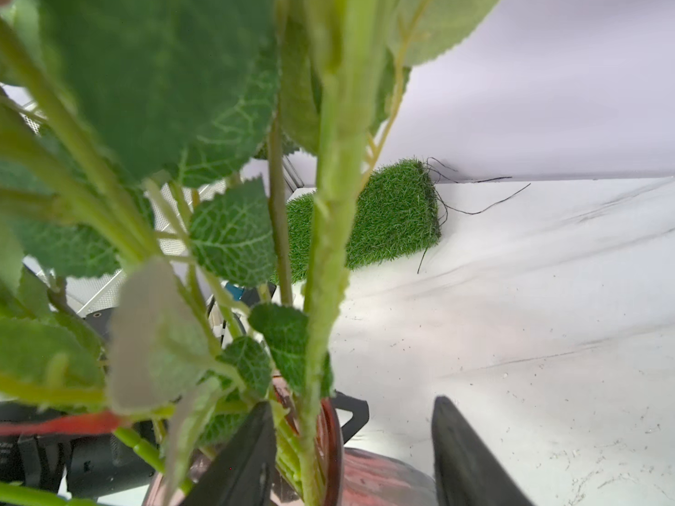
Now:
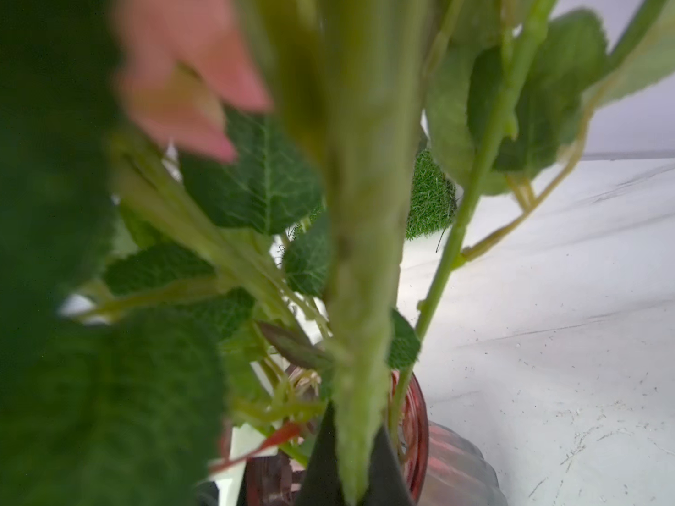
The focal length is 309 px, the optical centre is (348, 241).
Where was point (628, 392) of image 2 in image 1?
[628, 430]
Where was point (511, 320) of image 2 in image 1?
[497, 346]
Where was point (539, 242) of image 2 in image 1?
[525, 263]
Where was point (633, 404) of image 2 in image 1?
[635, 444]
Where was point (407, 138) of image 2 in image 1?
moved
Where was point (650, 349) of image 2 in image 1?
[648, 379]
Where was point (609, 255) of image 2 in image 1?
[598, 277]
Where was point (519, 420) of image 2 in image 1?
[509, 463]
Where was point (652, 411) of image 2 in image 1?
[657, 452]
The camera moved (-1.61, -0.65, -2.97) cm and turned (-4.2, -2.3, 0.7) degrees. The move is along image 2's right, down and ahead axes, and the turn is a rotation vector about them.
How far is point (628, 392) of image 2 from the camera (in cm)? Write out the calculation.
Same point in image 1: (628, 430)
Lens distortion: small, but non-square pixels can throw off triangulation
Depth by eye ≈ 27.1 cm
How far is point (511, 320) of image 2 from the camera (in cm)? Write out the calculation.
Same point in image 1: (497, 346)
Lens distortion: small, but non-square pixels can throw off triangulation
Depth by eye ≈ 35.7 cm
